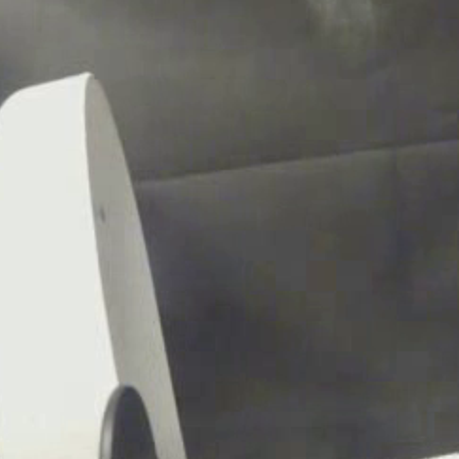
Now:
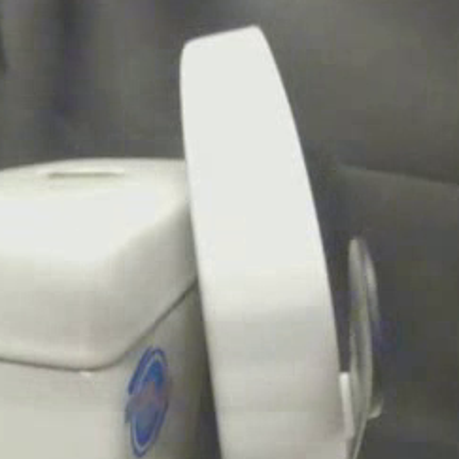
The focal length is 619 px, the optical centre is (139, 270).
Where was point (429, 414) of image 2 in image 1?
[317, 398]
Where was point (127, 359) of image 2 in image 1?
out of view
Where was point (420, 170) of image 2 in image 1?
[224, 162]
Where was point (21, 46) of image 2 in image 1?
out of view
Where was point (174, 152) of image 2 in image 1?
out of view
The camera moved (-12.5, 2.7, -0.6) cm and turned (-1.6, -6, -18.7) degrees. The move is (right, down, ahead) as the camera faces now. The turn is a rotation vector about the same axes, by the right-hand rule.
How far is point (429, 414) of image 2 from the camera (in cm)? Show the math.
In image 1: (317, 398)
Lens distortion: too large to triangulate
Depth ≈ 73.2 cm
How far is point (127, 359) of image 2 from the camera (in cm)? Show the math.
In image 1: out of view, so can't triangulate
Depth ≈ 17.7 cm
